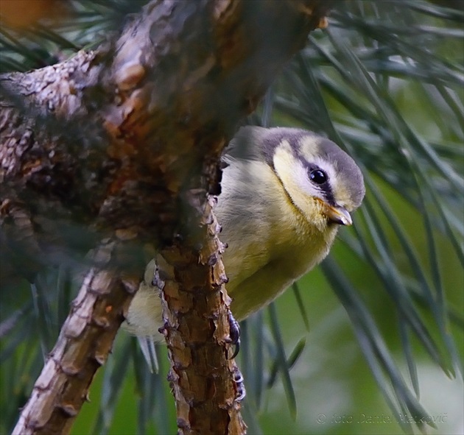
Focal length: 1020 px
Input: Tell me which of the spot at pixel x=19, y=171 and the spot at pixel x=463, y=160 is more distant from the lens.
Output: The spot at pixel x=463, y=160
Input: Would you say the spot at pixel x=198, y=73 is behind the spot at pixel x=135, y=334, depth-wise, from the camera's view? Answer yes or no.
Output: No
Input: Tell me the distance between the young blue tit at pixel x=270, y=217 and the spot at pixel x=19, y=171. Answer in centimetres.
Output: Roughly 9.1 centimeters
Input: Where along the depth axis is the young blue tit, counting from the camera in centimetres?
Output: Roughly 24.5 centimeters
